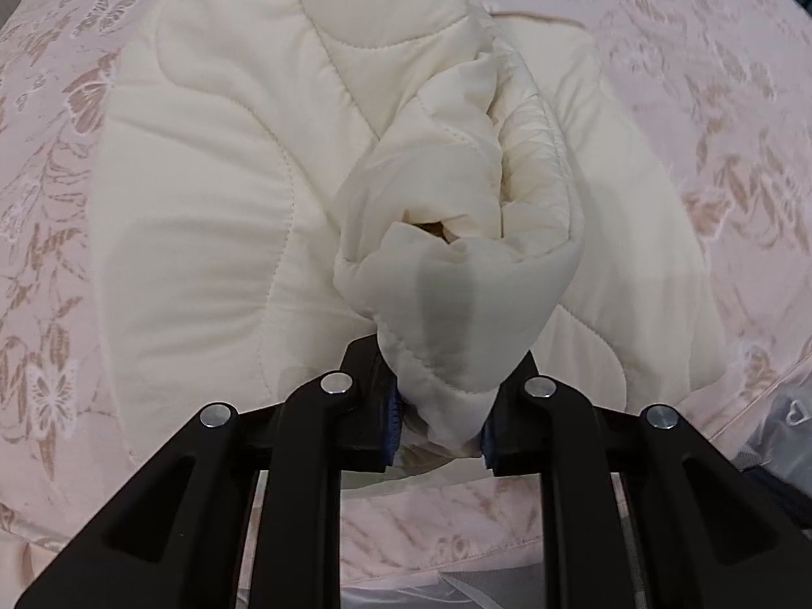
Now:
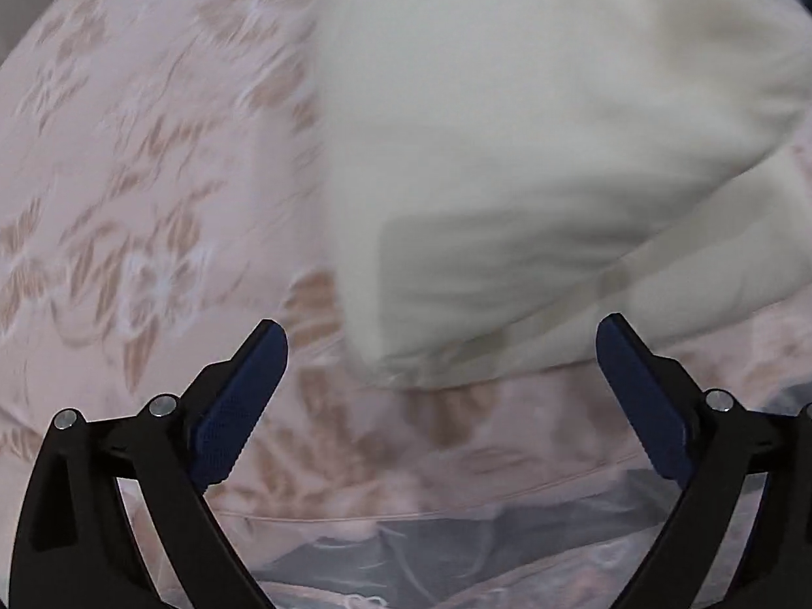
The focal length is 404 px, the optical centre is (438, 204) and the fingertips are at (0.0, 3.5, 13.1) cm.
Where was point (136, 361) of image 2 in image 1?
[48, 456]
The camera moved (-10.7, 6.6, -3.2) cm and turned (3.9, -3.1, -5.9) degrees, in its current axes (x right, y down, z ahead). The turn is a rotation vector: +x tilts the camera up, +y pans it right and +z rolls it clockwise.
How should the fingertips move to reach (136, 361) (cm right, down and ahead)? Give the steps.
Same point in image 1: (48, 456)
Lens distortion: too large to triangulate
Depth ≈ 16.3 cm
Right of the camera ≈ -16.7 cm
Down from the camera ≈ 8.7 cm
Offset = (right, down, depth) - fingertips = (-16.7, 8.7, 16.3) - (0.0, 3.5, 13.1) = (-16.7, 5.2, 3.2) cm
If I closed now, would that point be between the fingertips? no
